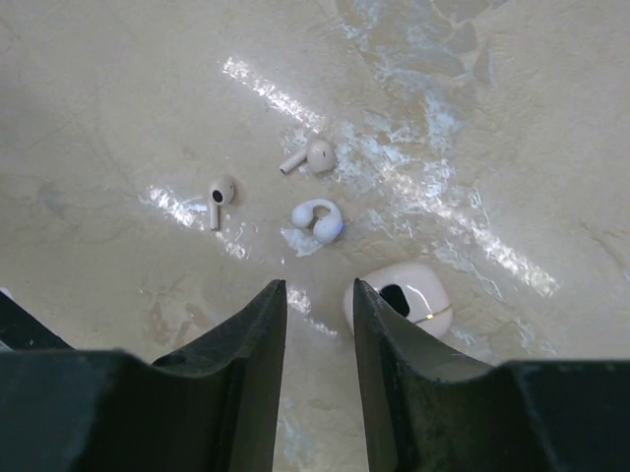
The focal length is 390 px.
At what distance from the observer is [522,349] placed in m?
0.211

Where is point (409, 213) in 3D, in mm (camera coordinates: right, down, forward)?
(48, -16, 215)

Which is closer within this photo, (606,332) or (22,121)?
(606,332)

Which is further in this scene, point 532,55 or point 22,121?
point 22,121

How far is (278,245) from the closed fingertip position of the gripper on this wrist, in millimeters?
80

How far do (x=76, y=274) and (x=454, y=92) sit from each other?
0.816 ft

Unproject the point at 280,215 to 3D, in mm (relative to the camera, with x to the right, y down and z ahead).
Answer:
(-25, -15, 223)

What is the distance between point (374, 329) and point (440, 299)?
0.112 metres

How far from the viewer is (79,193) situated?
0.775 feet

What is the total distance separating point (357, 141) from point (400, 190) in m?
0.036

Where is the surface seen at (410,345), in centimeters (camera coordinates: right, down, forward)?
(1.9, 2.2, 8.3)

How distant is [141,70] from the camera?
0.229 metres

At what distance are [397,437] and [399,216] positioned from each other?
0.161 meters

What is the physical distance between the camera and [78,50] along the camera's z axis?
0.763ft

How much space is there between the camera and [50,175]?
238 mm

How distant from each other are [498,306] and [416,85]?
12.9 centimetres

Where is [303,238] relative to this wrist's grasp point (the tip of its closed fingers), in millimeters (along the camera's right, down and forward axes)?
(-10, -20, 73)

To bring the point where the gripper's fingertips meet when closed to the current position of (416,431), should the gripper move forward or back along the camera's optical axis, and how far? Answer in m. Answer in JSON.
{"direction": "back", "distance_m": 0.091}

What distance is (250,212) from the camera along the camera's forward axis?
22.5 centimetres

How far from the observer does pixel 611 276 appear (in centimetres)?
20.4

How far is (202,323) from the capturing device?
23.1 centimetres

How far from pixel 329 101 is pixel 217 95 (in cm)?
6.6

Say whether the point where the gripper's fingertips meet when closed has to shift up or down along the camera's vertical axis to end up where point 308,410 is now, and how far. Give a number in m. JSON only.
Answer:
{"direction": "down", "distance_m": 0.081}

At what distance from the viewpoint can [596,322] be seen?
0.206m
